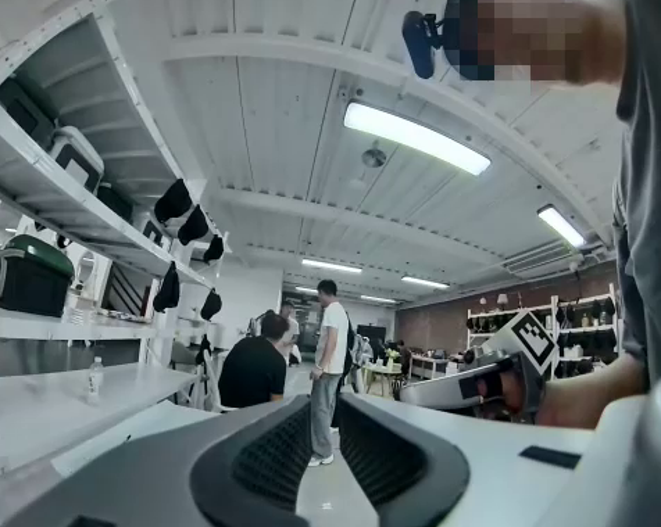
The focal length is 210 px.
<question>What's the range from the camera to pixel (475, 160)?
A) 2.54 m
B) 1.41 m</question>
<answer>B)</answer>
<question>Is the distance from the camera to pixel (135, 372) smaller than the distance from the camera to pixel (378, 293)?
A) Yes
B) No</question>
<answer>A)</answer>
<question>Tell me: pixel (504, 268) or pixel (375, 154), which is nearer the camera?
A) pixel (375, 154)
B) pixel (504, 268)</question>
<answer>A)</answer>
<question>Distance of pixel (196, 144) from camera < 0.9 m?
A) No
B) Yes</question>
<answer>A)</answer>
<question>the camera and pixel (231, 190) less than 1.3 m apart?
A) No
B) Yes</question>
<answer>A)</answer>
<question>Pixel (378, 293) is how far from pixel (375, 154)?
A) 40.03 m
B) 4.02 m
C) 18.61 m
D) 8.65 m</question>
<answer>B)</answer>
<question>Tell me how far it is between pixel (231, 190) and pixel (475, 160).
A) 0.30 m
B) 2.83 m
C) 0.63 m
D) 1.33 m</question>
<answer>B)</answer>
